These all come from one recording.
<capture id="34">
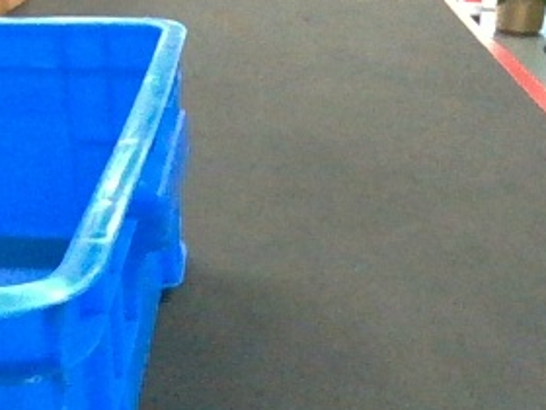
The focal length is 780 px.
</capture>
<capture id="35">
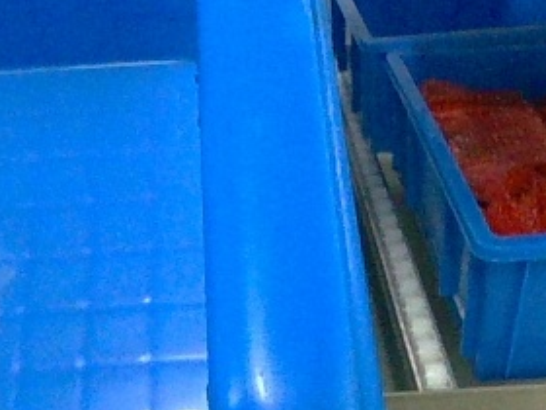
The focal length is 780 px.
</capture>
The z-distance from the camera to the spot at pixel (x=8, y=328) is 25.4 centimeters.
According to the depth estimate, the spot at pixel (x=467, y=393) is 74.7 centimeters from the camera.
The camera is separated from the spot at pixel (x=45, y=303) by 25.9 centimeters.
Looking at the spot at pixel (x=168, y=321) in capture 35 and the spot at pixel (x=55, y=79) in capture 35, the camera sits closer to the spot at pixel (x=168, y=321) in capture 35.
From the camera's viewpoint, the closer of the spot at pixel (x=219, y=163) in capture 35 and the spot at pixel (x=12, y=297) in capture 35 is the spot at pixel (x=219, y=163) in capture 35.
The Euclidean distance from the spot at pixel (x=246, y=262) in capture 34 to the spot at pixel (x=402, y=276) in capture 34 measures 11.5 centimeters.
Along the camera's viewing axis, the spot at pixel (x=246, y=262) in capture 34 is 58.6 centimeters out.
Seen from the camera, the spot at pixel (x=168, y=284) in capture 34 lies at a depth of 54.0 centimeters.
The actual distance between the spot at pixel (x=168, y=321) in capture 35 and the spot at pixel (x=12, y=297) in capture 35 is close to 5.5 centimeters.
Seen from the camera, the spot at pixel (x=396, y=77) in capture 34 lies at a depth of 105.5 centimeters.
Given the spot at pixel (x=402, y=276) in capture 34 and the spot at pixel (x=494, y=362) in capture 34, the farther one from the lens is the spot at pixel (x=402, y=276) in capture 34.
